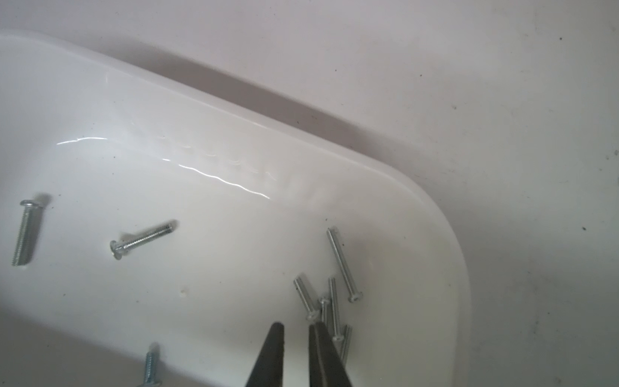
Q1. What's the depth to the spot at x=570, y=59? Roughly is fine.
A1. 27 cm.

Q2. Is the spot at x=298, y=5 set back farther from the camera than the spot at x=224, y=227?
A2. Yes.

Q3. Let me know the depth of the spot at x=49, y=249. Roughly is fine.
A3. 13 cm.

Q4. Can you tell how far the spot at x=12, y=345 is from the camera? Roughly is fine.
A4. 12 cm.

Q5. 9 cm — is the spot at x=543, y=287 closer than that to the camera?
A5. No.

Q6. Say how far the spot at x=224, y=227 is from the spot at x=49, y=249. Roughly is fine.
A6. 10 cm.

